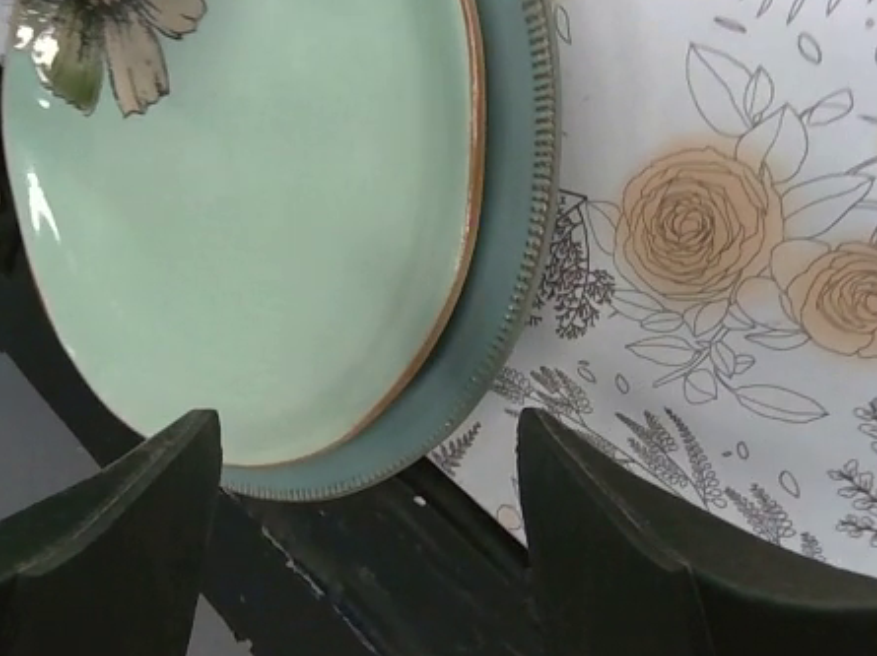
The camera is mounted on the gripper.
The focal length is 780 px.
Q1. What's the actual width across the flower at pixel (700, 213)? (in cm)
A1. 3.9 cm, roughly.

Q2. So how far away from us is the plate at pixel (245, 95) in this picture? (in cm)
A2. Maybe 23.1 cm.

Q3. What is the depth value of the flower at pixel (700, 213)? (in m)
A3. It's roughly 0.195 m from the lens.

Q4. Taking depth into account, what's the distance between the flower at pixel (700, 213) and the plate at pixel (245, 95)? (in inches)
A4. They're about 5.2 in apart.

